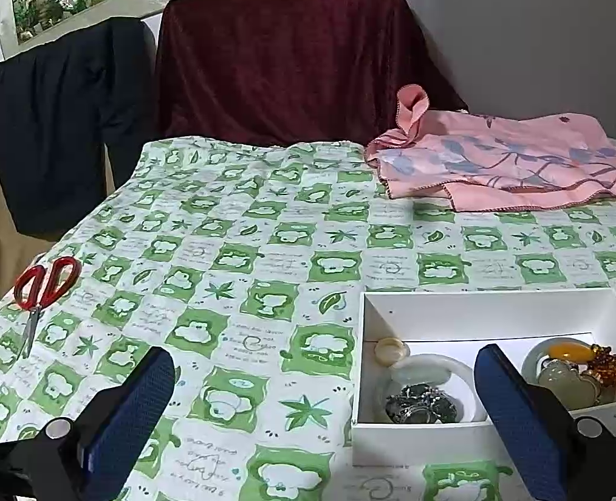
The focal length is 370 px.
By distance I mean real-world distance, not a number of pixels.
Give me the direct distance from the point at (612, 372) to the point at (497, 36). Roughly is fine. Around 712 mm.
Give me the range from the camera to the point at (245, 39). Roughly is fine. 536 mm, roughly.
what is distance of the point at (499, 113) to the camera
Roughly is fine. Somewhere near 697 mm.
